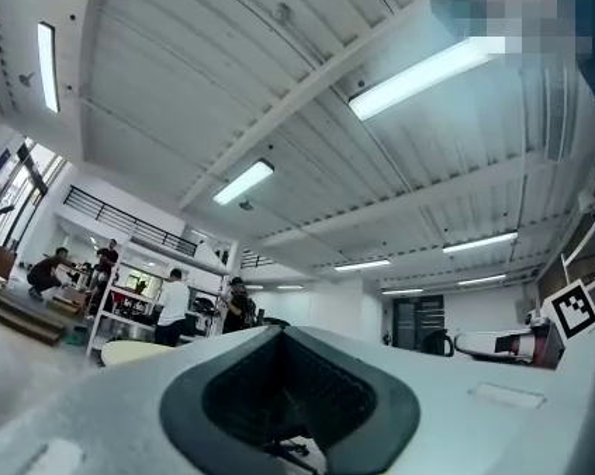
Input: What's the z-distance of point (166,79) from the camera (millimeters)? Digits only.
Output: 1474
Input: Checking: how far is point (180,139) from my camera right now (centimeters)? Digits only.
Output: 221.7
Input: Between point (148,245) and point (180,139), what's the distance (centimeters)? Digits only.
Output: 174.6
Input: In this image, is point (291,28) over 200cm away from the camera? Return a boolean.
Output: false
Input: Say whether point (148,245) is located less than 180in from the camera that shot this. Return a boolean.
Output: true
